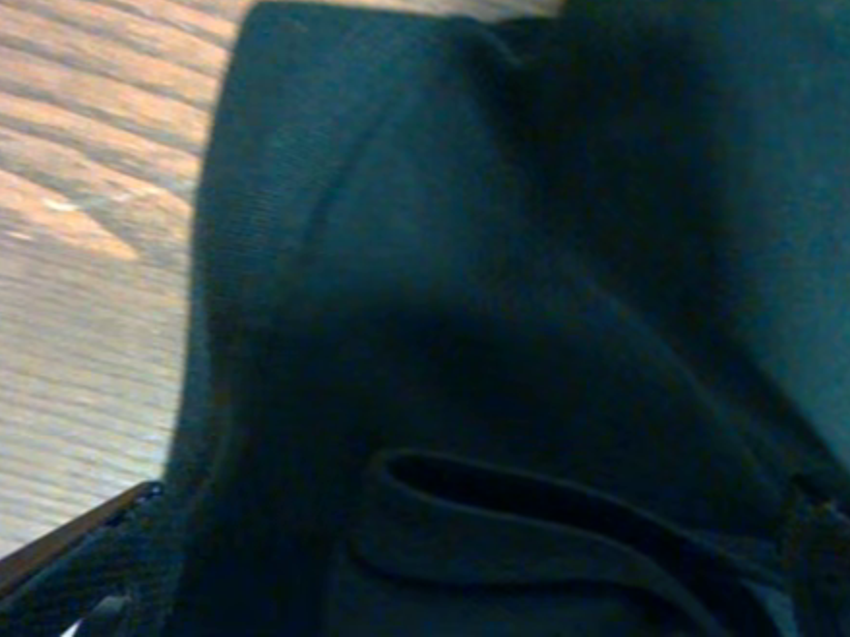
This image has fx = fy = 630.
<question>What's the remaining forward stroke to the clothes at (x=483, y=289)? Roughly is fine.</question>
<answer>3 in</answer>
